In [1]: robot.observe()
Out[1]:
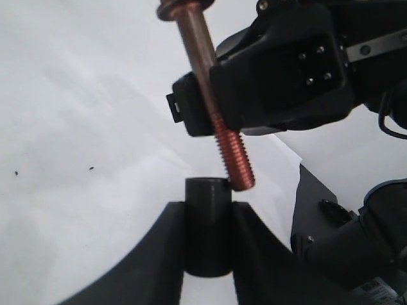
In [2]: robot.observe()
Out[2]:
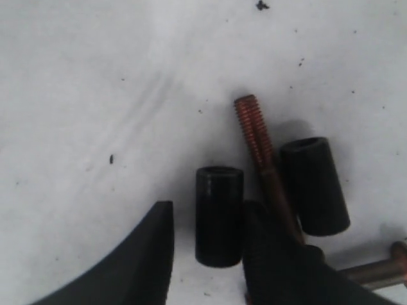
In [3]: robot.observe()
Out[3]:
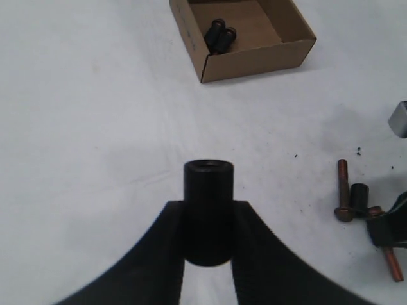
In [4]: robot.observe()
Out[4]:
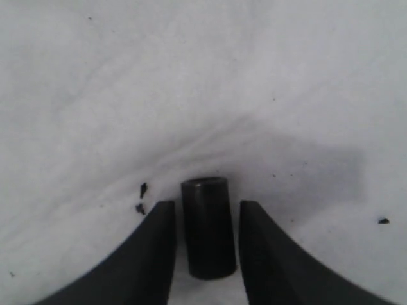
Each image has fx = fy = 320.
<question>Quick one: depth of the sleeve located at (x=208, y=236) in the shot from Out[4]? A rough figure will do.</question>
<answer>The sleeve located at (x=208, y=236) in the shot from Out[4] lies at roughly 109 millimetres from the camera.</answer>
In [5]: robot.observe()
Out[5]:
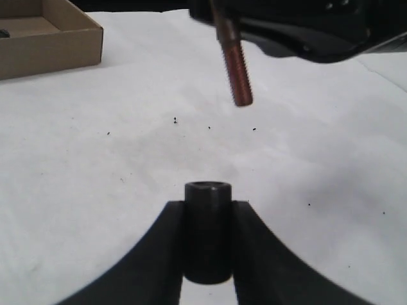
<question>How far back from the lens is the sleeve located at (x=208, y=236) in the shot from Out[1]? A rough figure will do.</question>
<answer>Relative to the camera, the sleeve located at (x=208, y=236) in the shot from Out[1] sits at a depth of 104 millimetres.</answer>
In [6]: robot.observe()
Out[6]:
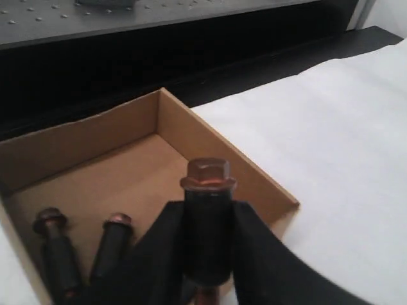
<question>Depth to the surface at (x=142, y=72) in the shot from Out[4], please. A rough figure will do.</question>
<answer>From the lens, the surface at (x=142, y=72) in the shot from Out[4] is about 116 millimetres away.</answer>
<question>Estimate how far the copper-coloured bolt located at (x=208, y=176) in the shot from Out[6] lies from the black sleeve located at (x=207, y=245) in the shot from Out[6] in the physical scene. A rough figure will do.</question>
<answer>The Euclidean distance from the black sleeve located at (x=207, y=245) in the shot from Out[6] to the copper-coloured bolt located at (x=208, y=176) in the shot from Out[6] measures 23 millimetres.</answer>
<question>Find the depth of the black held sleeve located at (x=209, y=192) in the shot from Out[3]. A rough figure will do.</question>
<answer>The range from the camera to the black held sleeve located at (x=209, y=192) in the shot from Out[3] is 107 millimetres.</answer>
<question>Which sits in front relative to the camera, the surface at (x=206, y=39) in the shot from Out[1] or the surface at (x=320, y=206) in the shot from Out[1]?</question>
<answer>Weighing the surface at (x=206, y=39) in the shot from Out[1] against the surface at (x=320, y=206) in the shot from Out[1] for camera distance, the nearer is the surface at (x=206, y=39) in the shot from Out[1].</answer>
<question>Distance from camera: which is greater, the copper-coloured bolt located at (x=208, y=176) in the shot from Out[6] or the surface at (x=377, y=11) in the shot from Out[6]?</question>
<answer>Between the surface at (x=377, y=11) in the shot from Out[6] and the copper-coloured bolt located at (x=208, y=176) in the shot from Out[6], the one that lies farther from the camera is the surface at (x=377, y=11) in the shot from Out[6].</answer>
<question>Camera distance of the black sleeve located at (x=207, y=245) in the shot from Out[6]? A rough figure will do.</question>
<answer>Seen from the camera, the black sleeve located at (x=207, y=245) in the shot from Out[6] lies at a depth of 106 millimetres.</answer>
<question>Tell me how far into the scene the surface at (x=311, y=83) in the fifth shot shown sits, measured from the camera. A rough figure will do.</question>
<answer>The photo places the surface at (x=311, y=83) in the fifth shot shown at a depth of 557 millimetres.</answer>
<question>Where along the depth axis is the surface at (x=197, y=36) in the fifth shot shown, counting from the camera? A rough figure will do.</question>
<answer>From where the picture was taken, the surface at (x=197, y=36) in the fifth shot shown is about 578 millimetres away.</answer>
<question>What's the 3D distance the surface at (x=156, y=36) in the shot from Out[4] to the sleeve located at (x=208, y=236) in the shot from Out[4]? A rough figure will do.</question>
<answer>Straight-line distance, the surface at (x=156, y=36) in the shot from Out[4] to the sleeve located at (x=208, y=236) in the shot from Out[4]: 75 millimetres.</answer>
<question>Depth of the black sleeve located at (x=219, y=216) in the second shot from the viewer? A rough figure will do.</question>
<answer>The estimated depth of the black sleeve located at (x=219, y=216) in the second shot from the camera is 111 millimetres.</answer>
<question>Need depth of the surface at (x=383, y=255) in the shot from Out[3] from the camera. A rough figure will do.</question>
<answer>The surface at (x=383, y=255) in the shot from Out[3] has a depth from the camera of 332 millimetres.</answer>
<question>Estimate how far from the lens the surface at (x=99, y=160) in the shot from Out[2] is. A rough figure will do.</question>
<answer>Along the camera's viewing axis, the surface at (x=99, y=160) in the shot from Out[2] is 123 millimetres out.</answer>
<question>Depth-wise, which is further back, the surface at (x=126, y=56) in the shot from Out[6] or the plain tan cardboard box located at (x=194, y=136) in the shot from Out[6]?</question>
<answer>Comparing how far the surface at (x=126, y=56) in the shot from Out[6] and the plain tan cardboard box located at (x=194, y=136) in the shot from Out[6] are from the camera, the farther is the surface at (x=126, y=56) in the shot from Out[6].</answer>
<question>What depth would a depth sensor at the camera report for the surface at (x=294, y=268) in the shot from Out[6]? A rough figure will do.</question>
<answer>Looking through the camera, the surface at (x=294, y=268) in the shot from Out[6] is about 75 millimetres away.</answer>
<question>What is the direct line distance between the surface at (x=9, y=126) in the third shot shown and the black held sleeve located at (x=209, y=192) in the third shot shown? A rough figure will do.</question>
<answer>The distance from the surface at (x=9, y=126) in the third shot shown to the black held sleeve located at (x=209, y=192) in the third shot shown is 298 millimetres.</answer>
